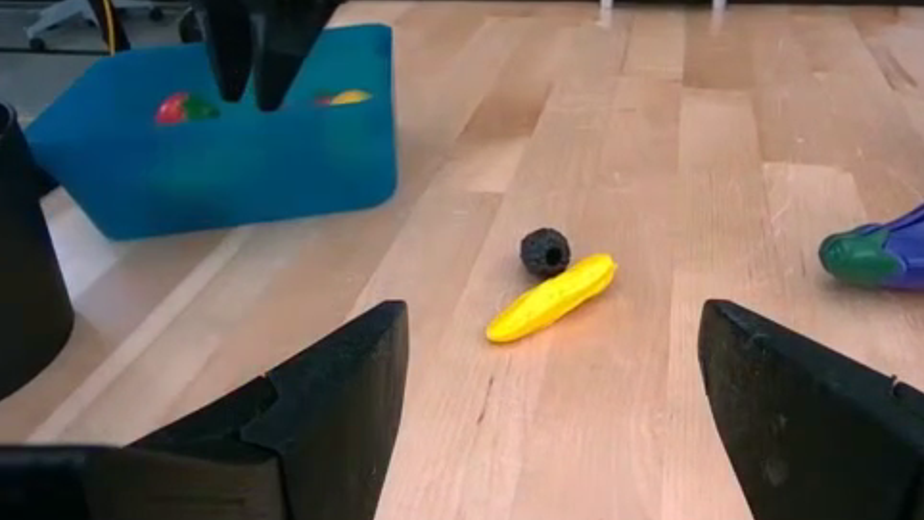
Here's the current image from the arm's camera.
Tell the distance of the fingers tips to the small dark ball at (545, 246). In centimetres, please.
About 16.8 centimeters.
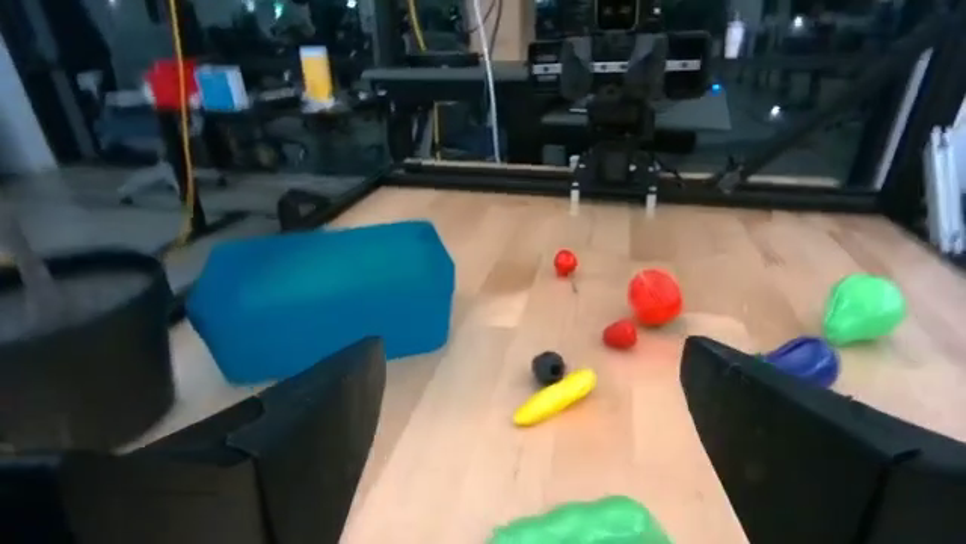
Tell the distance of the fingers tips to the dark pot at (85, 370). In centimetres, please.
About 27.3 centimeters.
